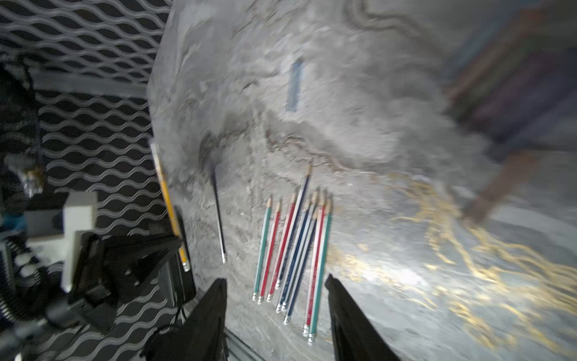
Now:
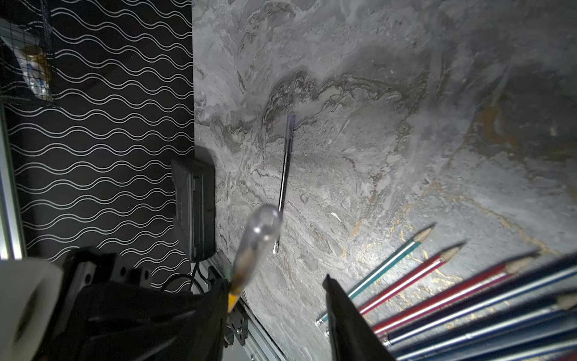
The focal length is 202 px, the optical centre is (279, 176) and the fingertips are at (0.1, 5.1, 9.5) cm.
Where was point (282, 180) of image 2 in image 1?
[216, 204]
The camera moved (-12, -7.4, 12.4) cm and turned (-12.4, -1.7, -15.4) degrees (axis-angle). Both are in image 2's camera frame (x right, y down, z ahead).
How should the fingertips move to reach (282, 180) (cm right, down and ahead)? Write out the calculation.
In image 1: (216, 204)
Lens distortion: small
Corrected for the turn = (216, 204) rotated by (12.4, 1.7, 15.4) degrees = (223, 144)
Shift in x = 223 − 282 = -59 px
Pixels from centre = 223 − 279 = -56 px
Depth = (focal length × move right − pixels from centre × move ahead) ÷ shift = (202 × (-12) − (-56) × 12.4) ÷ (-59) = (-2424 − (-694.4)) ÷ (-59) = -1729.6 ÷ (-59) = 29.3 cm
Right of the camera = (x − centre x) × depth ÷ focal length = (282 − 279) × 29.3 ÷ 202 = 0.4 cm
Down from the camera = (y − centre y) × depth ÷ focal length = (180 − 176) × 29.3 ÷ 202 = 0.6 cm
Offset = (right, down, depth) − fingertips = (0.4, 0.6, 29.3) − (0.1, 5.1, 9.5) = (0.3, -4.5, 19.8) cm
Between the fingers? no
